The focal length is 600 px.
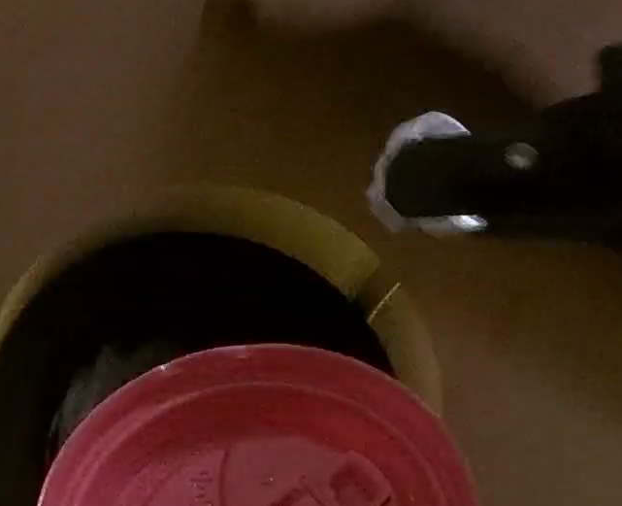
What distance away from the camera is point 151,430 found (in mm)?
106

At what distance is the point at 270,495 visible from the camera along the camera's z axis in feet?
0.341

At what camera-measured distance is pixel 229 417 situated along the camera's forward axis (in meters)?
0.109

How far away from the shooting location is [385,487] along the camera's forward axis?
0.345 feet

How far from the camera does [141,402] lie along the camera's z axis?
4.21 inches

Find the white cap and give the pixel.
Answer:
[431,129]

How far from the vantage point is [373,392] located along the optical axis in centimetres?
11.3

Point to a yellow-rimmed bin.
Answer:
[227, 217]
